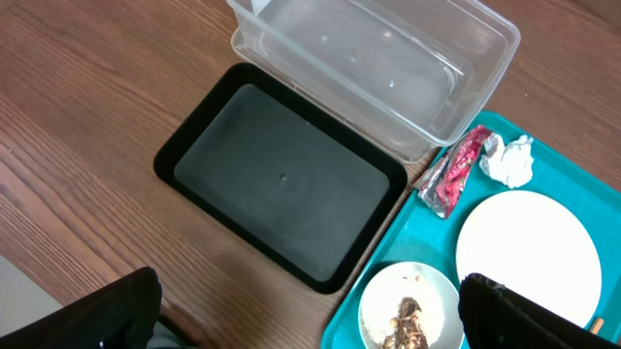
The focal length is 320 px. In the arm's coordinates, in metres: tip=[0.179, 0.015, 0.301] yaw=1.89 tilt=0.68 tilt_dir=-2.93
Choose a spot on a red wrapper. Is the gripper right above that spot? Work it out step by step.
Red wrapper: at (441, 184)
Where the gripper would land: (288, 255)
Gap right in the picture ~ 0.190 m
Gap up in the picture ~ 0.089 m
Picture right, in the arm's axes = (cos(yaw), sin(yaw)) = (cos(1.89), sin(1.89)) = (-0.314, 0.949)
Picture up, in the arm's axes = (-sin(yaw), cos(yaw)) = (-0.949, -0.314)
Move = gap right * picture right + gap up * picture up = 0.190 * (-0.314, 0.949) + 0.089 * (-0.949, -0.314) = (-0.144, 0.152) m
Goal = tip + move = (0.179, 0.015) + (-0.144, 0.152) = (0.035, 0.167) m
Length of the move = sqrt((-0.144)**2 + 0.152**2) = 0.209 m
Lined up (within 0.02 m)? 0.209 >= 0.02, so no
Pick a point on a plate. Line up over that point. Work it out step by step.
Plate: at (525, 243)
Where the gripper would land: (288, 255)
Gap right in the picture ~ 0.308 m
Gap up in the picture ~ 0.017 m
Picture right, in the arm's axes = (cos(yaw), sin(yaw)) = (cos(1.89), sin(1.89)) = (-0.314, 0.949)
Picture up, in the arm's axes = (-sin(yaw), cos(yaw)) = (-0.949, -0.314)
Move = gap right * picture right + gap up * picture up = 0.308 * (-0.314, 0.949) + 0.017 * (-0.949, -0.314) = (-0.113, 0.287) m
Goal = tip + move = (0.179, 0.015) + (-0.113, 0.287) = (0.066, 0.302) m
Length of the move = sqrt((-0.113)**2 + 0.287**2) = 0.308 m
Lined up already (within 0.02 m)? 0.308 >= 0.02, so no
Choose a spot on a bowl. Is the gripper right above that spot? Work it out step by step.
Bowl: at (408, 279)
Where the gripper would land: (288, 255)
Gap right in the picture ~ 0.147 m
Gap up in the picture ~ -0.027 m
Picture right, in the arm's axes = (cos(yaw), sin(yaw)) = (cos(1.89), sin(1.89)) = (-0.314, 0.949)
Picture up, in the arm's axes = (-sin(yaw), cos(yaw)) = (-0.949, -0.314)
Move = gap right * picture right + gap up * picture up = 0.147 * (-0.314, 0.949) + (-0.027) * (-0.949, -0.314) = (-0.021, 0.148) m
Goal = tip + move = (0.179, 0.015) + (-0.021, 0.148) = (0.158, 0.163) m
Length of the move = sqrt((-0.021)**2 + 0.148**2) = 0.149 m
Lined up (within 0.02 m)? 0.149 >= 0.02, so no
